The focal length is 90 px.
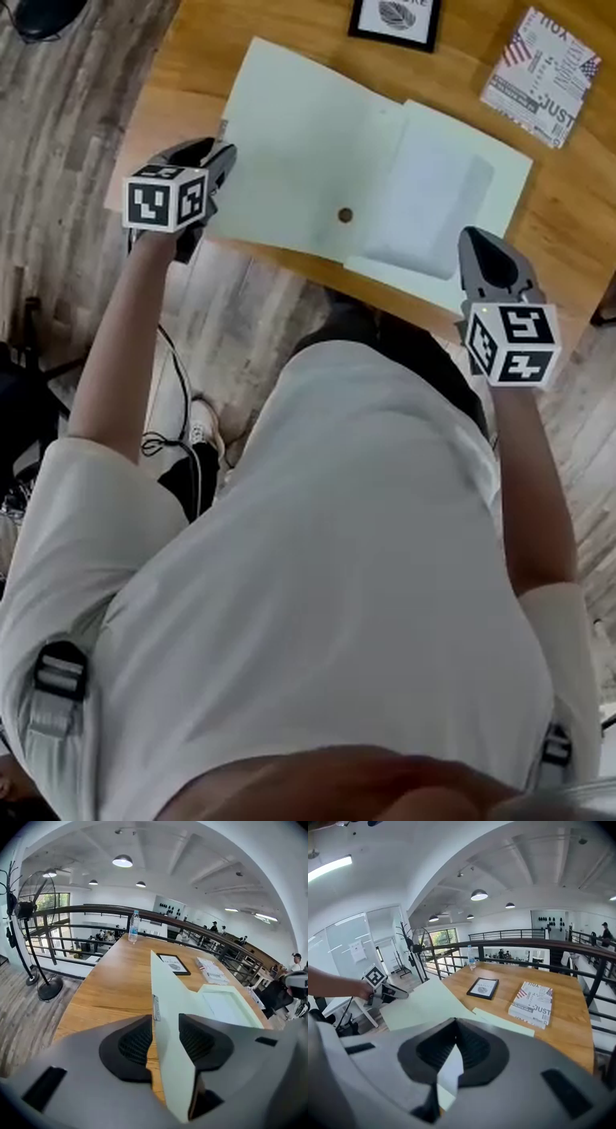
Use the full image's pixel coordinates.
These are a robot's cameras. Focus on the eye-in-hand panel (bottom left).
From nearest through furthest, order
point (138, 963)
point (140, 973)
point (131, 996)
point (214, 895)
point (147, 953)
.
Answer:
1. point (131, 996)
2. point (140, 973)
3. point (138, 963)
4. point (147, 953)
5. point (214, 895)

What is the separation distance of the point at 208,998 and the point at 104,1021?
15.49 inches

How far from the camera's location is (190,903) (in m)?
4.731

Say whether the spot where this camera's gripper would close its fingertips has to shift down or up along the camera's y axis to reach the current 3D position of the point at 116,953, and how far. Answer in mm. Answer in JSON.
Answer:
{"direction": "up", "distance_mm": 173}

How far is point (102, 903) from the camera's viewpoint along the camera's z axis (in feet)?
15.075

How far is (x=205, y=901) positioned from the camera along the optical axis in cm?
437.2

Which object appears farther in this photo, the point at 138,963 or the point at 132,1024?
the point at 138,963

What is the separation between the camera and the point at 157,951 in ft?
2.053

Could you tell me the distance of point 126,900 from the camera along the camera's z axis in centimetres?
464.3

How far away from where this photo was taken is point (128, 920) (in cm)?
84.6

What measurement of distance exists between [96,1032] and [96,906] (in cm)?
115.4

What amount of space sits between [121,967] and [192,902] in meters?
6.903

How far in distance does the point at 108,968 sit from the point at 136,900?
21.126 ft

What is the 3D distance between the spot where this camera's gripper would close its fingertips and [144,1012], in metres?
0.181

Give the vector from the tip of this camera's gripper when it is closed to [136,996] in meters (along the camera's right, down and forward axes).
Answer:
(-0.083, 0.024, 0.200)

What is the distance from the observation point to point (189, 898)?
4506 mm

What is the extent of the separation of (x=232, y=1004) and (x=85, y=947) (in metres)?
5.635

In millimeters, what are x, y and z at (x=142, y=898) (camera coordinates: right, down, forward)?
(-827, -4816, 4666)

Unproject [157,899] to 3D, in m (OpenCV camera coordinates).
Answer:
(0.095, -4.982, 4.900)

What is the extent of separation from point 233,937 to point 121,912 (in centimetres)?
706.5

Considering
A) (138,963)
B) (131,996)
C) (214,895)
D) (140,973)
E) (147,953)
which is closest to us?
(131,996)

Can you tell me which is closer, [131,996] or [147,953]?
[131,996]

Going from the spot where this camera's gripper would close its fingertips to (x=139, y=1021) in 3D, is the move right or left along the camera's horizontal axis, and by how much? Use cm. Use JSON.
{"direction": "left", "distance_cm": 3.5}

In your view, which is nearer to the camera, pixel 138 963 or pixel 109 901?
pixel 138 963

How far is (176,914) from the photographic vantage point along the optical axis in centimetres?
547.7

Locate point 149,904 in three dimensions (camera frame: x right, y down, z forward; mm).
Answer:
(-398, -4538, 4985)

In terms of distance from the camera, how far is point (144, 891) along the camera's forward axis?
4.352 m
